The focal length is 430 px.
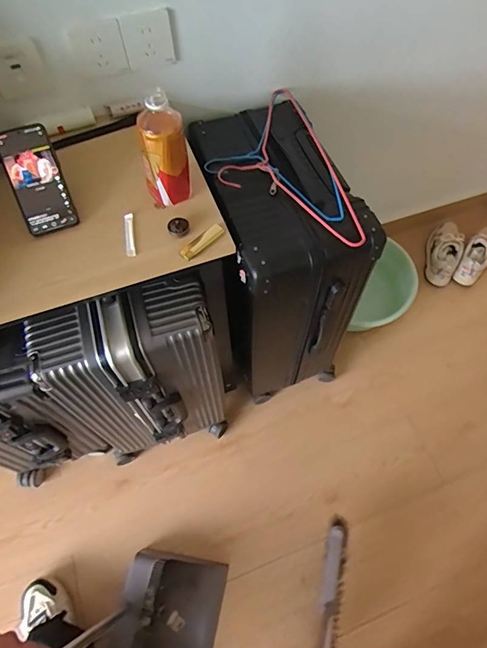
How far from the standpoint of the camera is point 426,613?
1029 mm

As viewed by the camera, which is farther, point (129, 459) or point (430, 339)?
point (430, 339)

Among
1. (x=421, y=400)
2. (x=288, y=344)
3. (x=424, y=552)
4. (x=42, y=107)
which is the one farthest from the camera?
(x=421, y=400)

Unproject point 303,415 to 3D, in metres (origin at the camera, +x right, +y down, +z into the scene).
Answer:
(0.175, 0.265, 1.243)

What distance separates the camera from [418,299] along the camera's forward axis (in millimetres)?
1419

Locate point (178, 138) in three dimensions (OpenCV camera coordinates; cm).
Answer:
(-9.4, -27.1, 61.7)

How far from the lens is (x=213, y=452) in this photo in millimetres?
1216

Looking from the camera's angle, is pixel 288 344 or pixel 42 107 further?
pixel 288 344

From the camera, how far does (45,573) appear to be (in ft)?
3.50

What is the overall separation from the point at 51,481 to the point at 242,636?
0.61 meters

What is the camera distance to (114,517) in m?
1.12

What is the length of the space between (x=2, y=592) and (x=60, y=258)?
2.894 feet

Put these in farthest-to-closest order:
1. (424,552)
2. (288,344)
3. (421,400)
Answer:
(421,400) → (424,552) → (288,344)

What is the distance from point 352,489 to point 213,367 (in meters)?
0.57

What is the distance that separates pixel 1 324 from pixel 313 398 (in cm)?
87.5

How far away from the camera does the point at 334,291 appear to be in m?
0.81

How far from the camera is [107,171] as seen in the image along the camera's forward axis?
75.0cm

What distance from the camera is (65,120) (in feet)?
2.62

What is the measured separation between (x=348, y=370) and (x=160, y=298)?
0.77m

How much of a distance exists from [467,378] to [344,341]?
0.37 metres

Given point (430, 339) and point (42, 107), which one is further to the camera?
point (430, 339)

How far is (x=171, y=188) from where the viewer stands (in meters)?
0.68

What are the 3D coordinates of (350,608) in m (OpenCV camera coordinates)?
(0.256, 0.679, 1.034)
